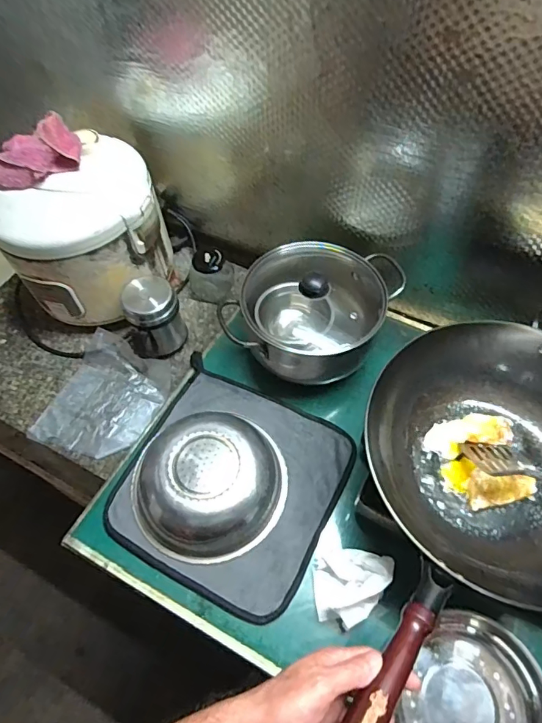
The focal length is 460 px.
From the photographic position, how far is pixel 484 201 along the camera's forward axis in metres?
0.631

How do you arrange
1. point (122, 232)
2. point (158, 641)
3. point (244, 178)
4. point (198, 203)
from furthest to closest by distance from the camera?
point (158, 641) > point (198, 203) > point (244, 178) > point (122, 232)

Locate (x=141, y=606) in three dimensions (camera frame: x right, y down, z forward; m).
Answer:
(-0.358, 0.675, 1.288)

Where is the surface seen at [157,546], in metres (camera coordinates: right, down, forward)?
(-0.152, 0.249, 0.626)

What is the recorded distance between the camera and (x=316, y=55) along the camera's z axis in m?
0.573

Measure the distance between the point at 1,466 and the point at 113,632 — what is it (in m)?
0.822

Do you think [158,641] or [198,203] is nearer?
[198,203]

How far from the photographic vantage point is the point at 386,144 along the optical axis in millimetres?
626

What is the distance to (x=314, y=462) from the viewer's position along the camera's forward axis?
0.690 meters

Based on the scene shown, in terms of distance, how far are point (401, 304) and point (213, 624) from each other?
605 millimetres

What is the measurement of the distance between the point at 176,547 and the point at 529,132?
2.192 feet

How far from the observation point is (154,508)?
0.646 meters

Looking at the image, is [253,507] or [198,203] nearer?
[253,507]

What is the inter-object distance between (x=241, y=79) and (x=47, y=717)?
1545 millimetres

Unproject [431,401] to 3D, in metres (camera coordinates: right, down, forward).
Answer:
(0.229, 0.057, 0.657)

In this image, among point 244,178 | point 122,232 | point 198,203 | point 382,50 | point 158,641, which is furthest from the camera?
point 158,641

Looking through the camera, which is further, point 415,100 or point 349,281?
point 349,281

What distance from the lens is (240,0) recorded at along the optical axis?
1.867ft

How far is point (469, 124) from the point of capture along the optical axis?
0.552 metres

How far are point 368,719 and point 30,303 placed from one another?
838 mm

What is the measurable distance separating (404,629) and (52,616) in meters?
1.282

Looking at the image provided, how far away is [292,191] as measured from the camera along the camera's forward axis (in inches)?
30.58

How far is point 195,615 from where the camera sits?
599 mm
